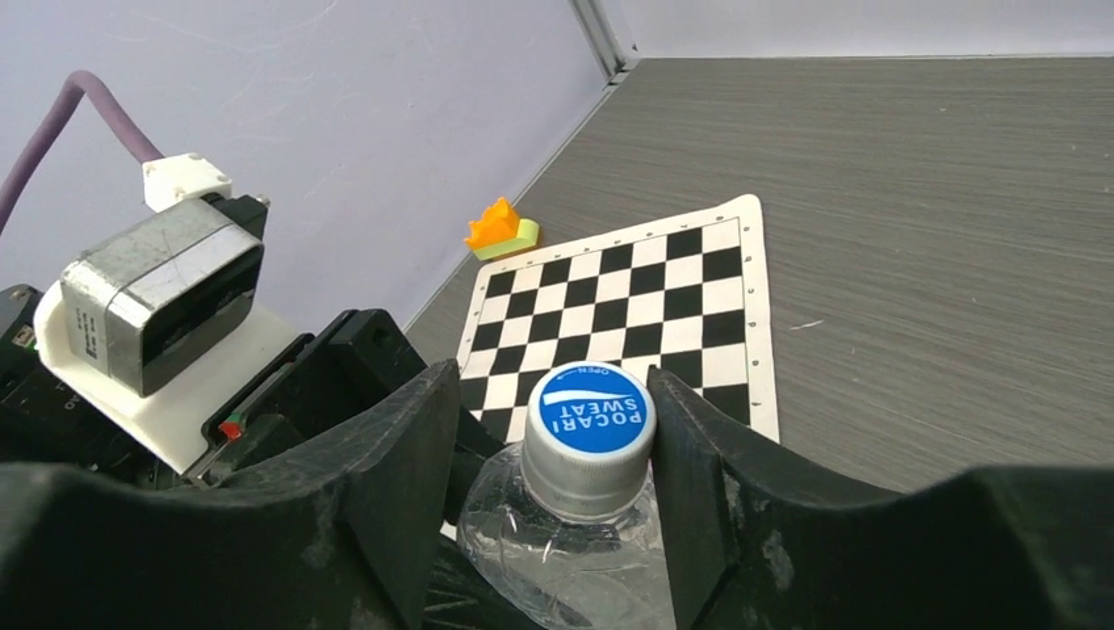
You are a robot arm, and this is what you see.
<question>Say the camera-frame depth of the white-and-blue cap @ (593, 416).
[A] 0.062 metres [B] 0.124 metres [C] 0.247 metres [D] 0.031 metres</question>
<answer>B</answer>
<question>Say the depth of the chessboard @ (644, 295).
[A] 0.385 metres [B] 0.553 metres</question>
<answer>B</answer>
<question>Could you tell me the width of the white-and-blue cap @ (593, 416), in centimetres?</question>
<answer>2.7 centimetres</answer>
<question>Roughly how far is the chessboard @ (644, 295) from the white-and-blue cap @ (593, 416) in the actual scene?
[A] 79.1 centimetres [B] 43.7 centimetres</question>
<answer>B</answer>
